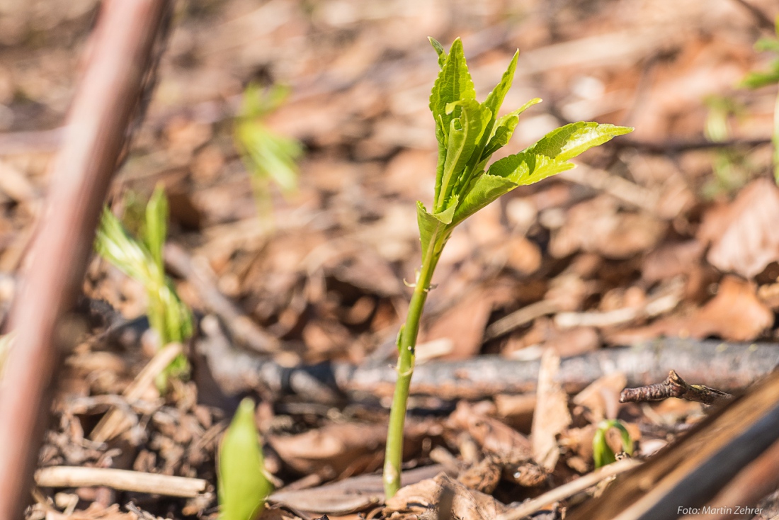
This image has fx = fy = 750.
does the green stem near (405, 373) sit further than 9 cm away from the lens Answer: Yes.
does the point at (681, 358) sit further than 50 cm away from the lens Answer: No.
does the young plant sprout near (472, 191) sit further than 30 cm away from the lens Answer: No.
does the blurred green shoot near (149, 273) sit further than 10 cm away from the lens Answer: Yes.
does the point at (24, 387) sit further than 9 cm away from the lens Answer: Yes.
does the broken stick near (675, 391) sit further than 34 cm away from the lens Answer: No.
